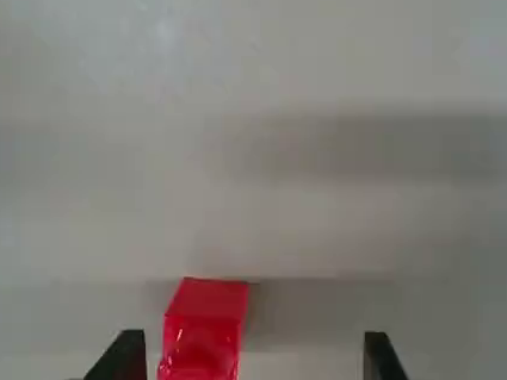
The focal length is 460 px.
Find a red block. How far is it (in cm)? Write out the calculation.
Location: (203, 356)
Edges: (162, 337), (240, 347)
Size in pixels = sqrt((240 - 162)**2 + (347 - 337)**2) = 79 px
Physical size ~ 3.0 cm
Depth = focal length * physical size / size in pixels = 460 * 3.0 / 79 = 17.5 cm
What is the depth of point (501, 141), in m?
0.20
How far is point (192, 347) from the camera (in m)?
0.17
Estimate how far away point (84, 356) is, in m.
0.22
